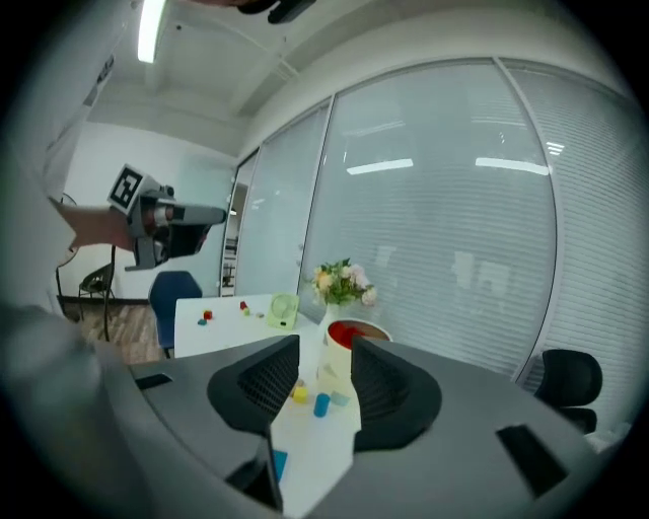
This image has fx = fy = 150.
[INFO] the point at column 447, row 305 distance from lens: 0.43 meters
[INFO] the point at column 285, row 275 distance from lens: 0.98 meters
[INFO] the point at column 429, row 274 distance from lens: 0.48 meters
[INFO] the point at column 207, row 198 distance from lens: 1.86 meters
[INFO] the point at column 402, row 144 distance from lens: 0.55 meters
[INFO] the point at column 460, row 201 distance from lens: 0.41 meters
